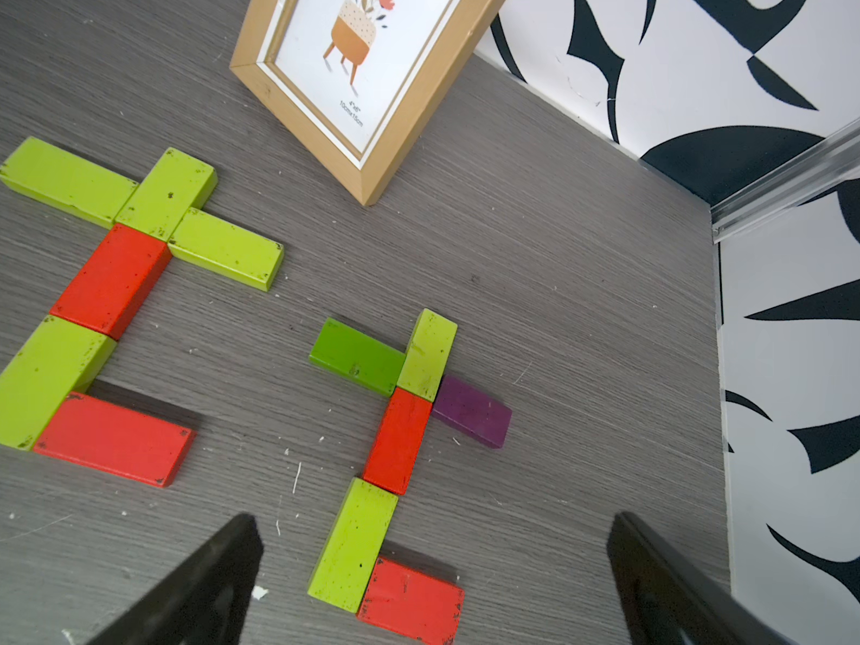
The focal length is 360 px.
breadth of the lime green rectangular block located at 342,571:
30 mm
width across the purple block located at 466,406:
30 mm
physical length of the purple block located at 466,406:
58 mm
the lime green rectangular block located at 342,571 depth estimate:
206 mm
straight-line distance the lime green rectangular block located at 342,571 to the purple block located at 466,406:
119 mm
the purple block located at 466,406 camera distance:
262 mm
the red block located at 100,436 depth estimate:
186 mm
